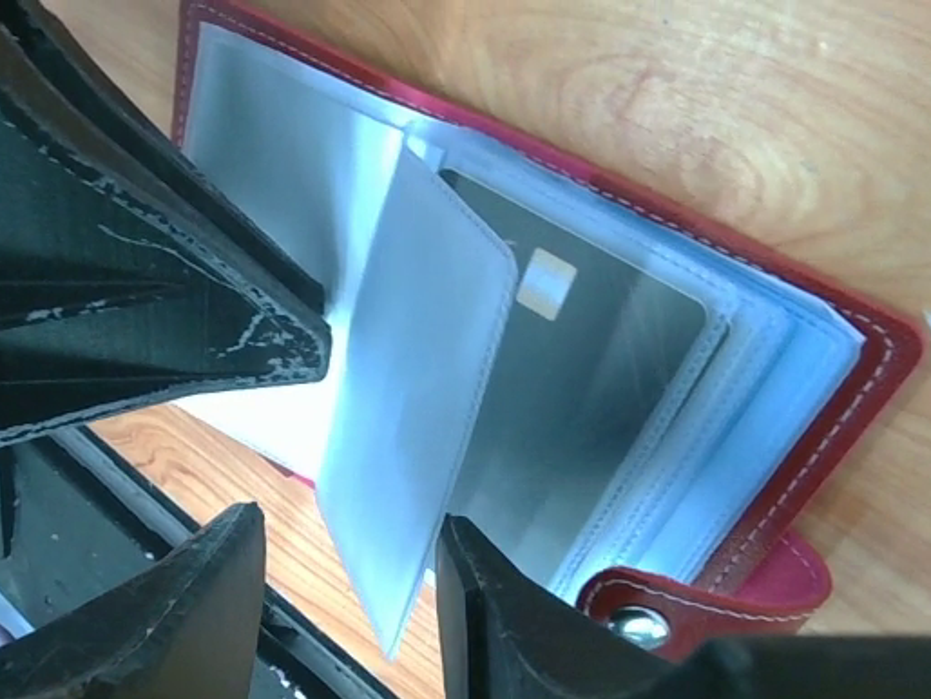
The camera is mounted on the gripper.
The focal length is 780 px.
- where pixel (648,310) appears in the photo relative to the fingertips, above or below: above
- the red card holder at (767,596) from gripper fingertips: 76 millimeters
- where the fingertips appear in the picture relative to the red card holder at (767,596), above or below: above
